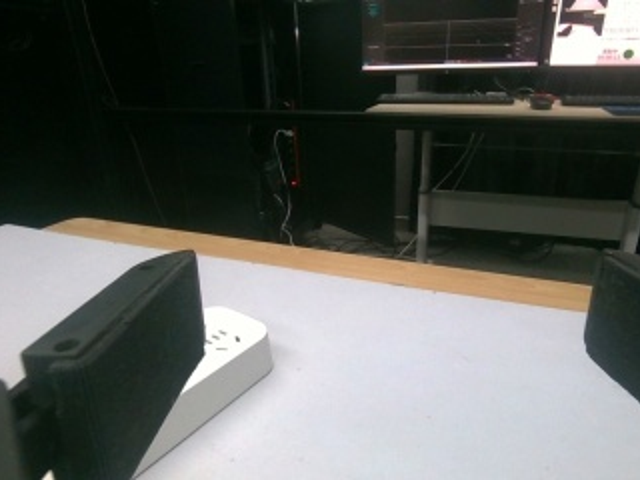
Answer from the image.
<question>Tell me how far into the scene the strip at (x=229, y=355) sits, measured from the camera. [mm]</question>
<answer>That's 288 mm.</answer>
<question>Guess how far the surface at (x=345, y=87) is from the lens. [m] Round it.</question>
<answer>About 2.10 m from the camera.</answer>
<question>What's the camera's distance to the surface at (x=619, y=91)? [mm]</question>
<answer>1546 mm or so.</answer>
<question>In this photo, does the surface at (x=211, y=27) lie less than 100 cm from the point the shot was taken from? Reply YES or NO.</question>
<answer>NO</answer>
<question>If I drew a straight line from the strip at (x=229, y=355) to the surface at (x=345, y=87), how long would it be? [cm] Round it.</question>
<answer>Just about 199 cm.</answer>
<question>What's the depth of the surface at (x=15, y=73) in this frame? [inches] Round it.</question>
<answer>45 in.</answer>
